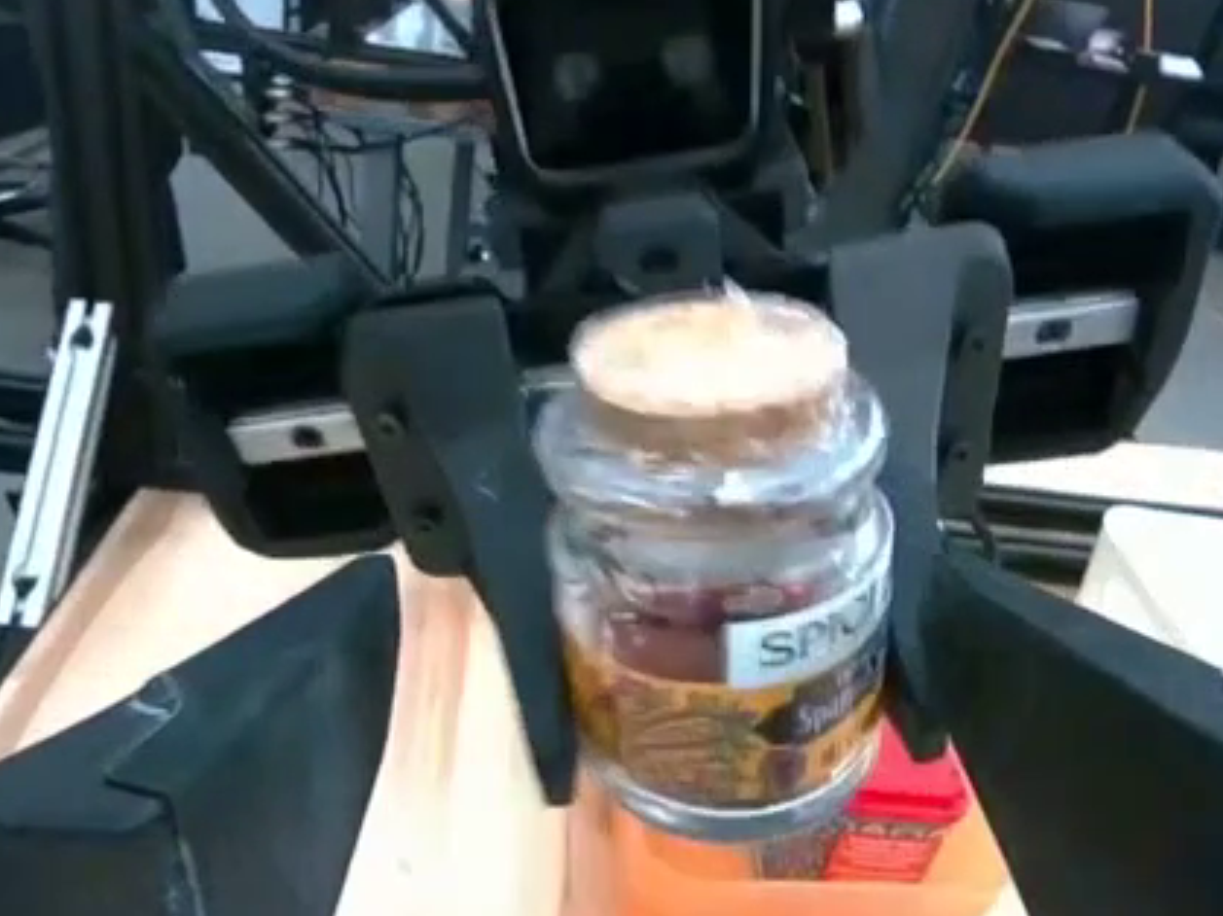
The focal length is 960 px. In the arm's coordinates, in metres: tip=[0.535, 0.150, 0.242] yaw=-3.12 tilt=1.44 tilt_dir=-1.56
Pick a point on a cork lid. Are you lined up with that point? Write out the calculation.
Cork lid: at (710, 374)
Spot straight below the gripper: (687, 603)
Gap right in the image ≈ -0.002 m
Gap up in the image ≈ 0.005 m
Image right, in the arm's axes = (cos(yaw), sin(yaw)) = (cos(-3.12), sin(-3.12)) = (-1.000, -0.022)
Image up, in the arm's axes = (-sin(yaw), cos(yaw)) = (0.022, -1.000)
Move = gap right * image right + gap up * image up = -0.002 * (-1.000, -0.022) + 0.005 * (0.022, -1.000) = (0.002, -0.005) m
Target = tip + move = (0.535, 0.150) + (0.002, -0.005) = (0.537, 0.145) m
Length of the move = sqrt(0.002^2 + (-0.005)^2) = 0.005 m
Lined up (within 0.02 m)? 0.005 < 0.02, so yes
